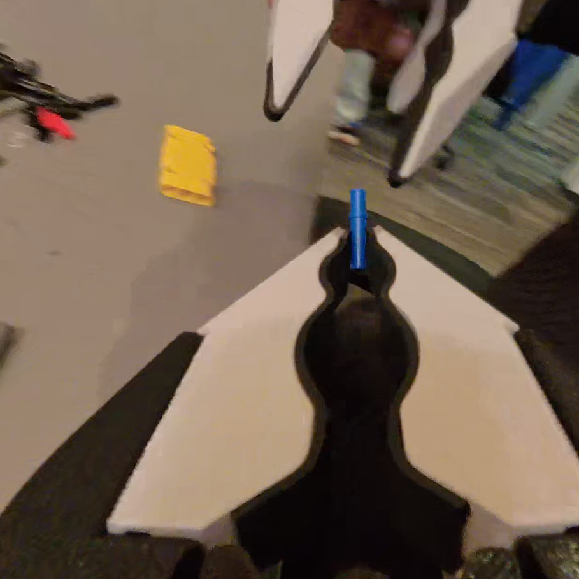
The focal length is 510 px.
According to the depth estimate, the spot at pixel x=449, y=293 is 10.3 cm from the camera.
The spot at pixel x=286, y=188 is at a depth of 30.9 cm.
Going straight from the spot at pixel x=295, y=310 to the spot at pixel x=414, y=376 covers 2.8 cm.
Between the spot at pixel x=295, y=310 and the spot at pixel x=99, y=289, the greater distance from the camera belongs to the spot at pixel x=99, y=289.
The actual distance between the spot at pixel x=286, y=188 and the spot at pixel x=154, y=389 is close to 23.5 cm.
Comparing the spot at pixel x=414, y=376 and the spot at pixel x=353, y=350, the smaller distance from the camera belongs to the spot at pixel x=414, y=376.
